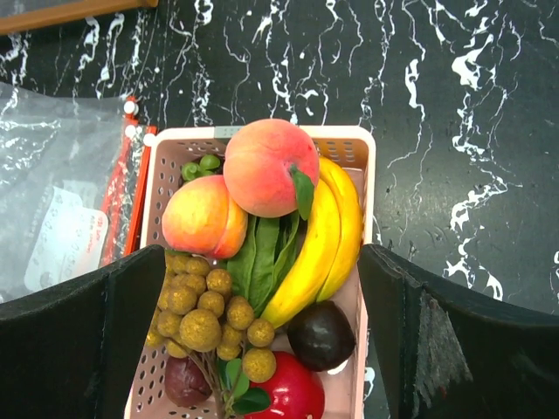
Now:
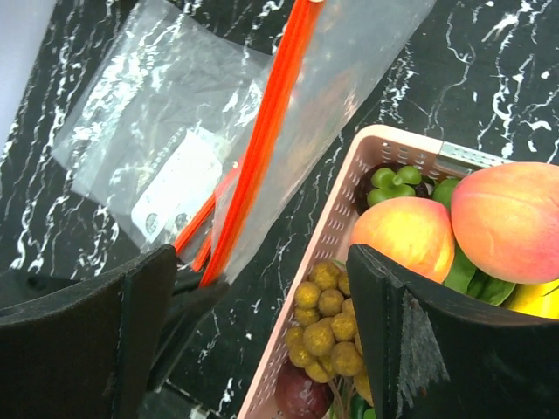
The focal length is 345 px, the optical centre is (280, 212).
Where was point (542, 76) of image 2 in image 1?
[300, 57]
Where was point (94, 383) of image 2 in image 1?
on the gripper
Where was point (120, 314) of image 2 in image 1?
on the gripper
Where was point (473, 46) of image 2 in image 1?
[247, 48]
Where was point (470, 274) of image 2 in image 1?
[277, 225]
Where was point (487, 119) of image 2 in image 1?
[273, 100]
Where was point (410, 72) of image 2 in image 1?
[207, 82]
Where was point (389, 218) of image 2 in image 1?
[177, 199]
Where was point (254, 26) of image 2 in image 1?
[76, 79]
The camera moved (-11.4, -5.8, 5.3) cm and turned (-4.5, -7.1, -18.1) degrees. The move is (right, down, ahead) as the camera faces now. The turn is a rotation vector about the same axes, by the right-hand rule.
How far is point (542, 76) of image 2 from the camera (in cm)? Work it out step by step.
Same point in image 1: (300, 57)
Lens distortion: small
Corrected for the turn = (300, 57) rotated by (4.5, 7.1, 18.1) degrees = (399, 41)
Disparity in x = 399 - 542 = -143 px
Pixels from centre = 399 - 280 = 119 px
Depth = (focal length * move right - pixels from centre * move ahead) / disparity = (345 * (-11.4) - 119 * 5.3) / (-143) = (-3933 - 630.7) / (-143) = -4563.7 / (-143) = 31.9 cm
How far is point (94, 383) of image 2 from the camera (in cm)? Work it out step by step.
Same point in image 1: it moves with the camera, so can't triangulate
Depth ~ 8.3 cm
